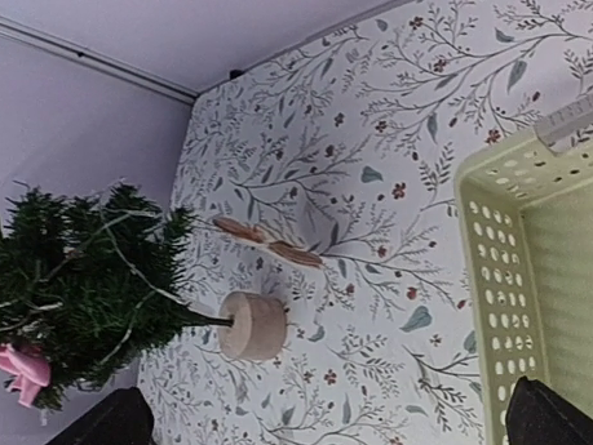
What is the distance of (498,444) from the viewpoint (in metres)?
0.206

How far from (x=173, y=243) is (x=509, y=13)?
0.377 meters

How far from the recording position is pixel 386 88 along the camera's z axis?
456 millimetres

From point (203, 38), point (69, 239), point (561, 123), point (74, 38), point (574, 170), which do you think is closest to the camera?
point (561, 123)

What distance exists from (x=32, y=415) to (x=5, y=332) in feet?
2.102

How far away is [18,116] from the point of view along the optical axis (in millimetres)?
756

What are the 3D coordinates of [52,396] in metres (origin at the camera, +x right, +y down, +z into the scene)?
(-0.215, 0.155, 0.328)

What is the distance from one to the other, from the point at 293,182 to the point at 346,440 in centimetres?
31.5

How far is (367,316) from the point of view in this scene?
41.3 cm

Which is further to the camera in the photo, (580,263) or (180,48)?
(180,48)

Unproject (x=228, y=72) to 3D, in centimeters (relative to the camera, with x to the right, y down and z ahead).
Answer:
(-13.7, -29.3, 82.8)

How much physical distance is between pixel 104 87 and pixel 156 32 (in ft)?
0.780

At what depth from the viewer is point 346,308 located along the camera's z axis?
0.436 m

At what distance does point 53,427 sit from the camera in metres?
0.796

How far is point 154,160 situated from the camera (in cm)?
94.6

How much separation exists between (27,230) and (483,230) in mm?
354

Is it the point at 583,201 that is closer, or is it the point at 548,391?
the point at 548,391

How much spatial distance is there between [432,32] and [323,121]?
0.176m

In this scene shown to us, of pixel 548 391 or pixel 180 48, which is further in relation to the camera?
pixel 180 48

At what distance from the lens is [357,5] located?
20.90 inches

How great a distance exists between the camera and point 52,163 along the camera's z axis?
0.807 metres

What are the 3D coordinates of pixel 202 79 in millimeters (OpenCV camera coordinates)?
(-201, -299, 879)

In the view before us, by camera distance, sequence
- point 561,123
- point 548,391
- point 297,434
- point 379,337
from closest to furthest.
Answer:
point 548,391, point 561,123, point 379,337, point 297,434
